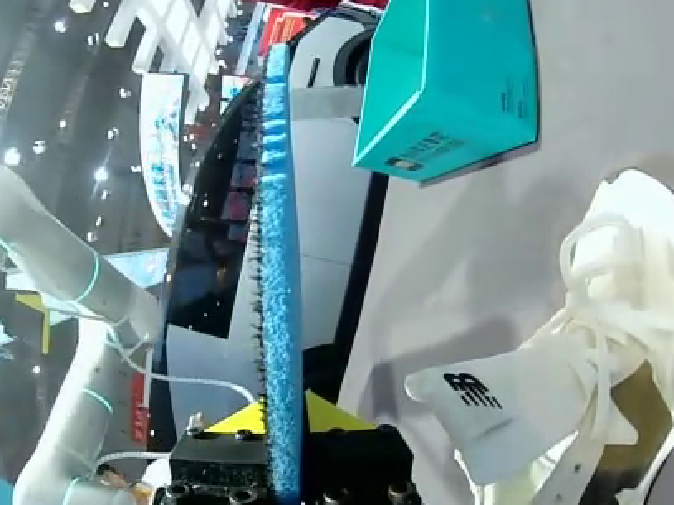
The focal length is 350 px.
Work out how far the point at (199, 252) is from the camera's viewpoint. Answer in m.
2.598
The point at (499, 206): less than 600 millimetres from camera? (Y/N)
Y
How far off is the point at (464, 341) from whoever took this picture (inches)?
15.9
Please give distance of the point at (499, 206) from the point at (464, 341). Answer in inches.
6.6
